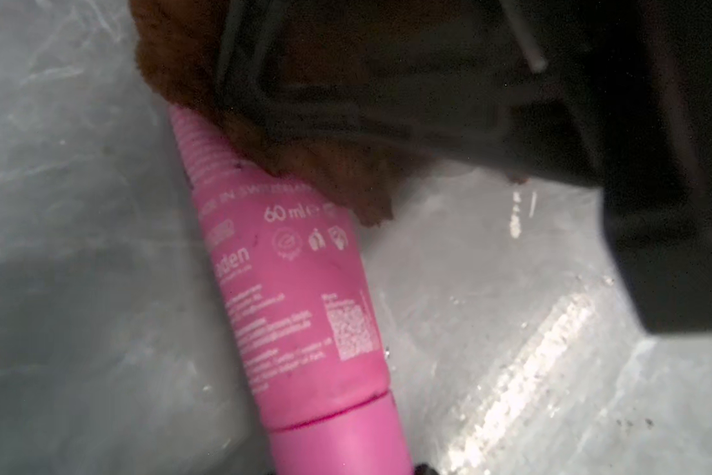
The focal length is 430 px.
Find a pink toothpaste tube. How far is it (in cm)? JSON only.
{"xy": [296, 288], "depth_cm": 9.3}
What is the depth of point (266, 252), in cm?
9.3
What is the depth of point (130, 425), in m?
0.10
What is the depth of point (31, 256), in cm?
10.8
